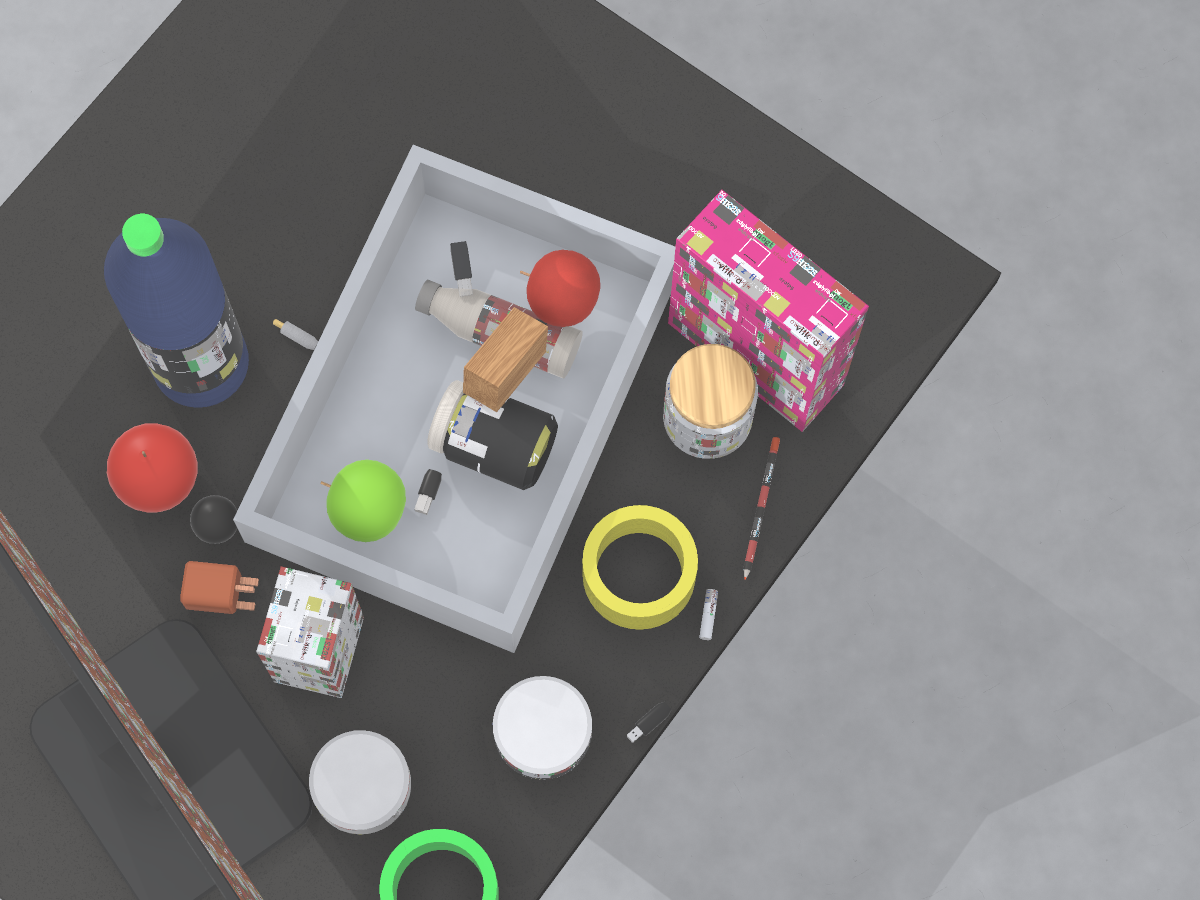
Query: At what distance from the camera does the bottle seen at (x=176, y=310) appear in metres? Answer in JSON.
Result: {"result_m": 1.99}
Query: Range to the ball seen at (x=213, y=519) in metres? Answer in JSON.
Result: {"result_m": 2.14}
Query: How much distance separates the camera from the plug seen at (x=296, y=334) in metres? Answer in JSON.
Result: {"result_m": 2.22}
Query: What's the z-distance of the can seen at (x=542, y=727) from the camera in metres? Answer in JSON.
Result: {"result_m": 2.10}
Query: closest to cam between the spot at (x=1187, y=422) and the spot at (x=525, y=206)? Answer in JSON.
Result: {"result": "spot at (x=525, y=206)"}
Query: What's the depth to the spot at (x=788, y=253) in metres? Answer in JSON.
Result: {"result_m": 2.04}
